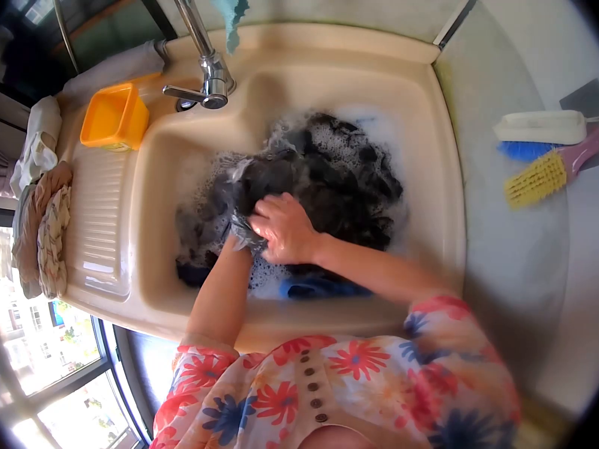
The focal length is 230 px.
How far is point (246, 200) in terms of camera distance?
0.34 meters

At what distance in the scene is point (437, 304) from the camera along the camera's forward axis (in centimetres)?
25.2

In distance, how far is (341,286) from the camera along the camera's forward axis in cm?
45.9

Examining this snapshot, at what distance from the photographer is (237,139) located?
44.8 centimetres

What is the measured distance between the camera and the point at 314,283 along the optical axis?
0.45 metres

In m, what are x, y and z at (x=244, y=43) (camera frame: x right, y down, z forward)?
(-0.107, -0.363, 0.349)

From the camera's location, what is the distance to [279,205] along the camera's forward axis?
0.34m

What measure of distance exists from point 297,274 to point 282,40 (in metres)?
0.48

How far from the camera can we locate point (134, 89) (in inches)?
11.14

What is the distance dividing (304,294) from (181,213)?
312mm

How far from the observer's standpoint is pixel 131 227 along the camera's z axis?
1.145 ft

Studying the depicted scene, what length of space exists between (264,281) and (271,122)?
13.78 inches

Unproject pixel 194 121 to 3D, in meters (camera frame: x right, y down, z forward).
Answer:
(-0.198, -0.195, 0.371)

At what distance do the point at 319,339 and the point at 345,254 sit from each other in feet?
0.45

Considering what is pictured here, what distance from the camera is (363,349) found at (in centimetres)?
24.1

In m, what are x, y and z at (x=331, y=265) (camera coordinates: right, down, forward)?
(0.047, 0.060, 0.337)
